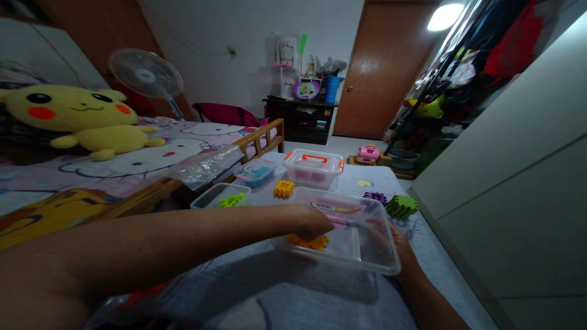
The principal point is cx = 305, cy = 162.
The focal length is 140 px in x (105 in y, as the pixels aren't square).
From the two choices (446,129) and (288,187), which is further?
(446,129)

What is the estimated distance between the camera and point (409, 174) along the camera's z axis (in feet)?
4.684

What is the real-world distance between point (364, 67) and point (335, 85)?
2.143ft

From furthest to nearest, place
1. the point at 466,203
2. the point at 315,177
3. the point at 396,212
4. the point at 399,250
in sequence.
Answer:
1. the point at 466,203
2. the point at 315,177
3. the point at 396,212
4. the point at 399,250

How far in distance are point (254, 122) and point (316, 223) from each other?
133.2cm

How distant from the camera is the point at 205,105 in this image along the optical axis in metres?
1.244

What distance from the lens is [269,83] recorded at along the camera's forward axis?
189.8cm

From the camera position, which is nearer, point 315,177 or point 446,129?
point 315,177

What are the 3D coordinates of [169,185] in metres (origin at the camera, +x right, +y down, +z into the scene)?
(-0.349, 0.078, 0.365)

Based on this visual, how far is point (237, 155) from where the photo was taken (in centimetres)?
59.7

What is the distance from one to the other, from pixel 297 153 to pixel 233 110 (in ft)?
3.374

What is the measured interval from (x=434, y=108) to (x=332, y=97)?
3.550ft

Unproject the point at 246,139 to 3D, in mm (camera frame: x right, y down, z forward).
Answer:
(-283, -147, 684)

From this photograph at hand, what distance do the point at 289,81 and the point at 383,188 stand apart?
200.5 centimetres

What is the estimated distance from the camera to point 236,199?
36.0 cm

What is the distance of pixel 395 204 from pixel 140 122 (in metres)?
1.818

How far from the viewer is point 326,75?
169.2 centimetres

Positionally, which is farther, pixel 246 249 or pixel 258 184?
pixel 258 184

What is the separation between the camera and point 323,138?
6.772 ft

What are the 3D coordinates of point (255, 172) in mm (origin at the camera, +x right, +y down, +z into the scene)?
(-166, 41, 473)

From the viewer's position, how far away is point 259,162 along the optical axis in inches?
20.22

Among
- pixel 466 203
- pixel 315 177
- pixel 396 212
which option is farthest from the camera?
pixel 466 203

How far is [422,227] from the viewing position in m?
0.390
